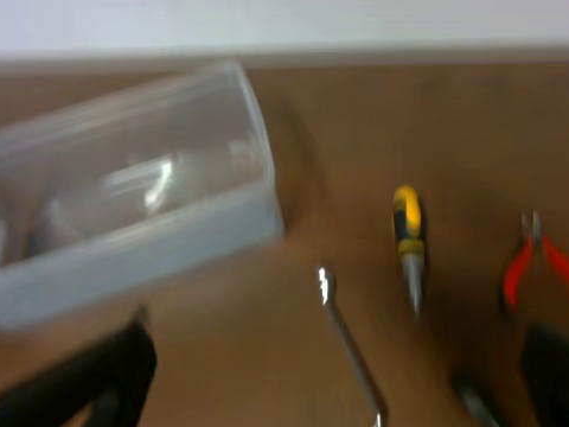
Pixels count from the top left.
(1) Which way must the camera pan, left or right, for the yellow-and-black screwdriver at <407, 208> to leave the frame without ever passing the middle?
a. left
b. right
Solution: a.
(2) For someone facing the lens head-on, which arm, right or left, could reach the yellow-and-black screwdriver at <407, 208> without crossing their body?
a. right
b. left
Solution: b.
